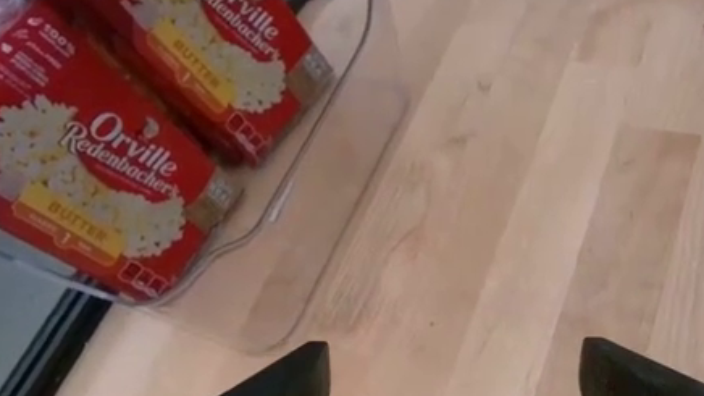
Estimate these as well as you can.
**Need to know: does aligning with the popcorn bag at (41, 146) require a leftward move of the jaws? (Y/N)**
Y

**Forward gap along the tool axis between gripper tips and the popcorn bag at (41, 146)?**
0.179 metres

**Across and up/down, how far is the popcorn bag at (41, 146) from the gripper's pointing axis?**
0.204 metres to the left and 0.026 metres up

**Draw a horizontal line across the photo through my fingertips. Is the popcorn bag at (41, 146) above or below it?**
above

